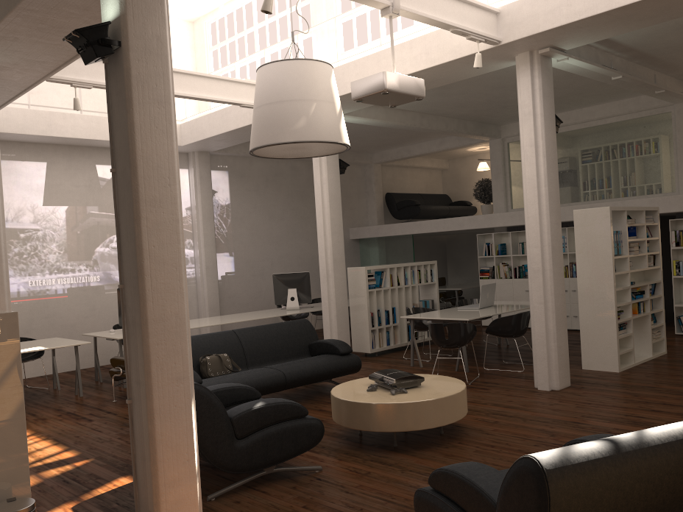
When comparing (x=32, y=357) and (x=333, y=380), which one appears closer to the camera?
(x=333, y=380)

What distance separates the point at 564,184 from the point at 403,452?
1111 centimetres

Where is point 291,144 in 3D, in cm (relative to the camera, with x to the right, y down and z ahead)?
(-64, -142, 836)

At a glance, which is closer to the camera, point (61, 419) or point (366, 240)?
point (61, 419)

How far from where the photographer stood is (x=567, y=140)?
1612 cm

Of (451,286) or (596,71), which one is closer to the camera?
(596,71)

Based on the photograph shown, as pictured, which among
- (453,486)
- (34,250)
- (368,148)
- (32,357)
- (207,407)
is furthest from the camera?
(368,148)

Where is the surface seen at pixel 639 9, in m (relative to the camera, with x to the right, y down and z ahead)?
(3.69, -3.05, 8.04)

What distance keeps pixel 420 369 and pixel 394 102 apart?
5.69 meters

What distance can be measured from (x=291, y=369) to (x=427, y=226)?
31.1ft

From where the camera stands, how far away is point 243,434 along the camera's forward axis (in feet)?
20.2

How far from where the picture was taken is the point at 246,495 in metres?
6.14

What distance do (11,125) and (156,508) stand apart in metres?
10.3

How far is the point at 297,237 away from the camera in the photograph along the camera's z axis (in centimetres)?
1901

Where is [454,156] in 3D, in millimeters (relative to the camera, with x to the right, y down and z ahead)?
(3923, -3461, 22637)

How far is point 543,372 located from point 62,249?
10507mm

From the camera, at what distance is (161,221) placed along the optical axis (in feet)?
17.4

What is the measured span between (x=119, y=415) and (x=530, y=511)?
25.9 ft

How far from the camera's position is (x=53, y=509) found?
241 inches

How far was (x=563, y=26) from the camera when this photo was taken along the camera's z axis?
8.54 metres

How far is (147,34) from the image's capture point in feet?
17.3

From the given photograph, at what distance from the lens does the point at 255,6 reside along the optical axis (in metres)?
15.1

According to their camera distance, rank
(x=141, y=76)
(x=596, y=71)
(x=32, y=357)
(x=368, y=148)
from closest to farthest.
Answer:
(x=141, y=76) → (x=596, y=71) → (x=32, y=357) → (x=368, y=148)
